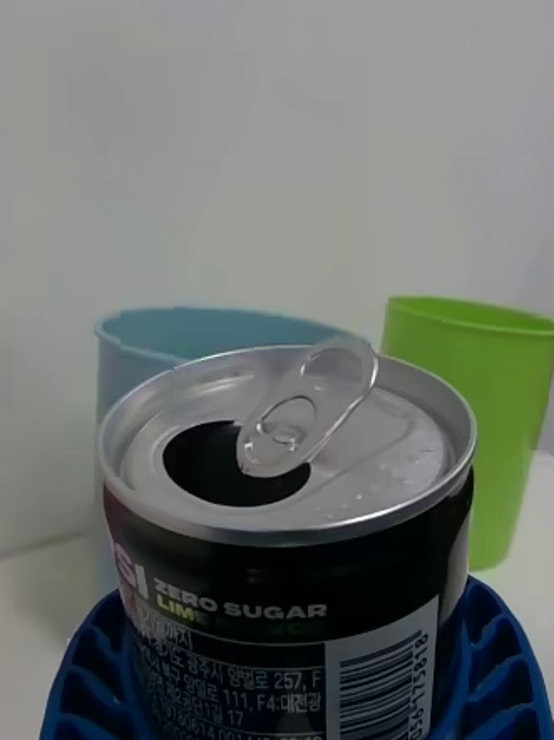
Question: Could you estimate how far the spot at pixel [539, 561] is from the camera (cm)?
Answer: Approximately 61.2 cm.

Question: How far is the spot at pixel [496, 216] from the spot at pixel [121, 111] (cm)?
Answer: Approximately 58.4 cm.

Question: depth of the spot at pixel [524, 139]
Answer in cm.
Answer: Approximately 90.2 cm.

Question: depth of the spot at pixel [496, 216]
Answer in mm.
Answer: Approximately 907 mm.

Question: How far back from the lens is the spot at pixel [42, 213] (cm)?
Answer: Approximately 48.9 cm.

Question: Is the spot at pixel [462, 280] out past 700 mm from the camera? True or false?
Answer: True.

